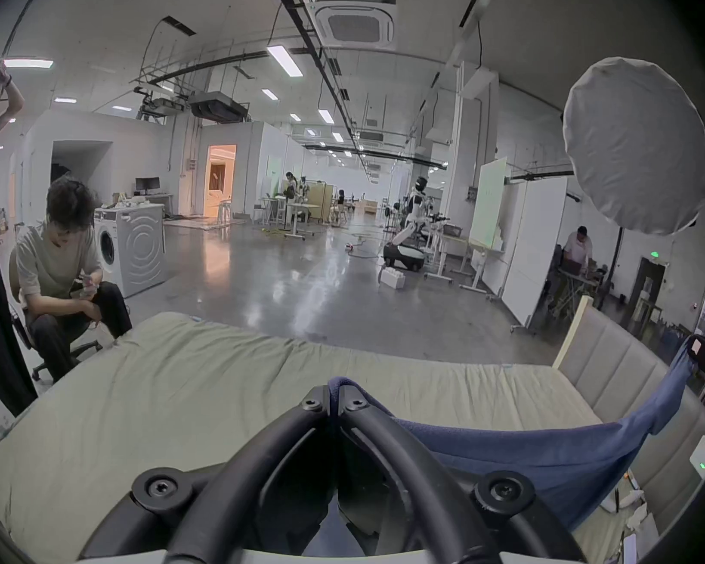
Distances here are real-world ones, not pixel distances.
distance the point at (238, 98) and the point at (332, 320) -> Best guess: 682.6 cm.
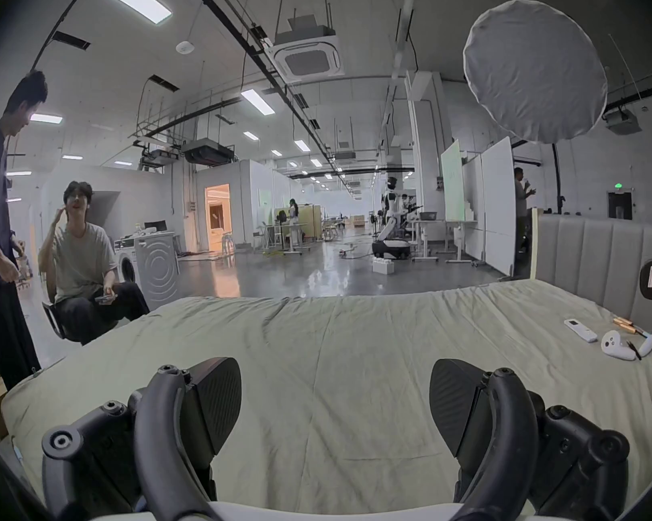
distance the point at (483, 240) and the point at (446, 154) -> Best guess: 190.5 cm.
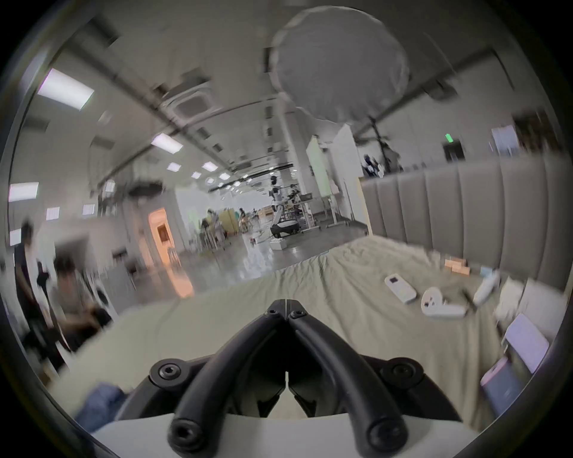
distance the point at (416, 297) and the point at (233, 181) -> Best guess: 638.6 cm.
